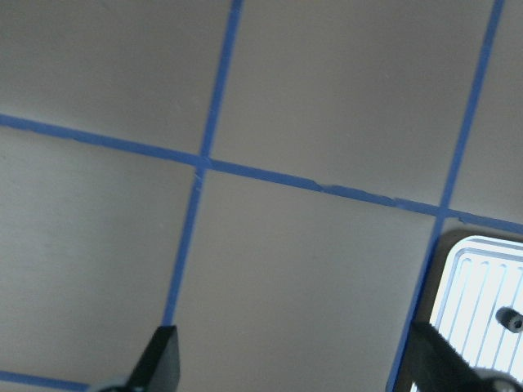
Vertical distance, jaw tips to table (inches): 8.1
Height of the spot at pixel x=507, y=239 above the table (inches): 0.0
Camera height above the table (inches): 13.9
